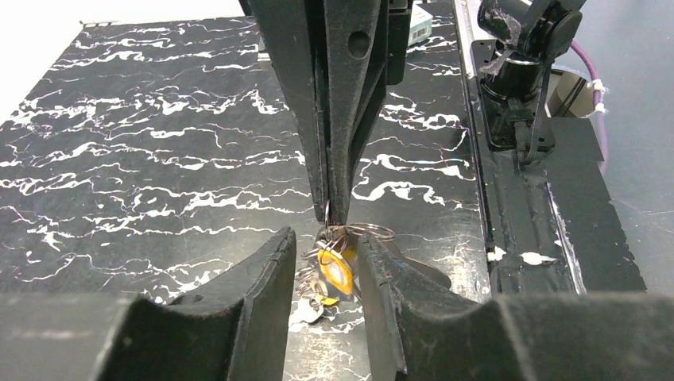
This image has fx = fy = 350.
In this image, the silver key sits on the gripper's left.
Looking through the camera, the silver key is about 31.8cm away.
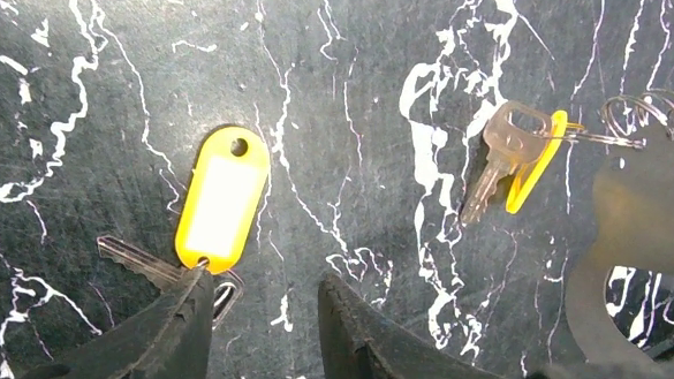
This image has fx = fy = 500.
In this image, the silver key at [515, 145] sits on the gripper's right.
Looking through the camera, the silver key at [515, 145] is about 19.8cm away.
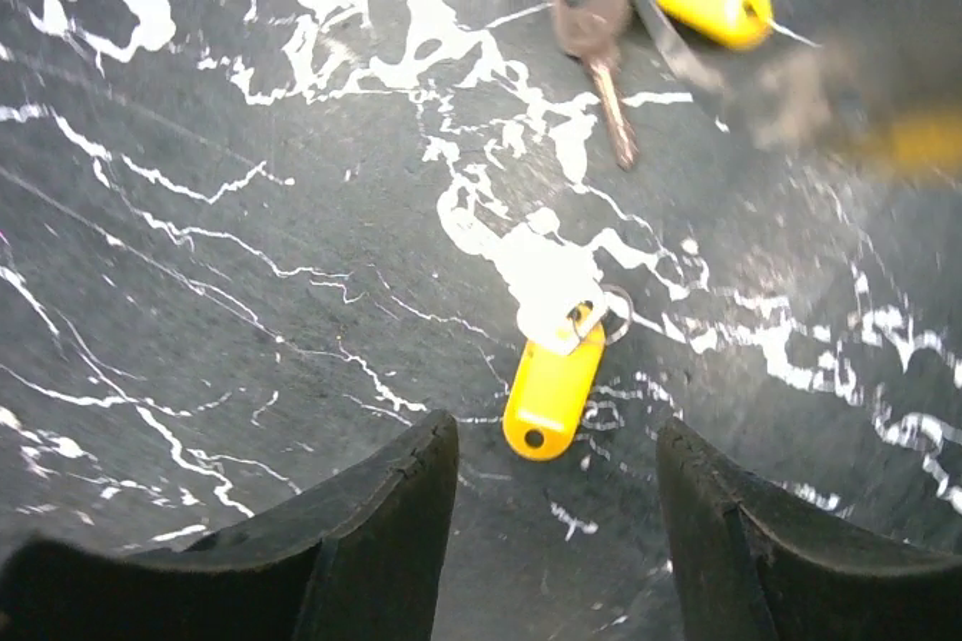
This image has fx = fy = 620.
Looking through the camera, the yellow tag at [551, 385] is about 18.5cm away.
